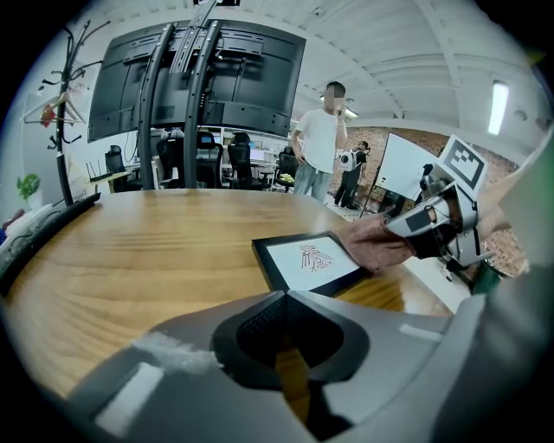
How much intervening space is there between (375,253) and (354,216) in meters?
2.89

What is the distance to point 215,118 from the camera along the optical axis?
1.470ft

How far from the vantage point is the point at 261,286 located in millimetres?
128

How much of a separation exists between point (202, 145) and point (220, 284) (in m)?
1.62

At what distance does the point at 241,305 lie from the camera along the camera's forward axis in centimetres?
8.3

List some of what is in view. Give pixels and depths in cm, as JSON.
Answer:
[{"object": "cloth", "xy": [377, 246], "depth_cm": 14.9}]

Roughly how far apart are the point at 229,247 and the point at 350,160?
303.0 cm

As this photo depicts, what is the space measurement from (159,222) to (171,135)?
1731 millimetres

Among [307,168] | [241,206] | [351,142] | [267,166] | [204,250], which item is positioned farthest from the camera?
[351,142]

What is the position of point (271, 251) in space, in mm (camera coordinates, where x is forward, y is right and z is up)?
(163, -10, -35)

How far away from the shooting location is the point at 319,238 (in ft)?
0.68

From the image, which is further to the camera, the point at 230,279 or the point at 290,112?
the point at 290,112

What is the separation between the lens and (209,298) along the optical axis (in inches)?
4.11

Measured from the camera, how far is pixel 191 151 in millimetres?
414

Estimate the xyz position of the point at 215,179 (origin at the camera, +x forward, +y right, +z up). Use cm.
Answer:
(134.6, -71.4, 50.7)

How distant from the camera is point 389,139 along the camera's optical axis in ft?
4.28

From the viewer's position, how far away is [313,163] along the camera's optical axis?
1.20m

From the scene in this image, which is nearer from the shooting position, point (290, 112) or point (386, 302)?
point (386, 302)
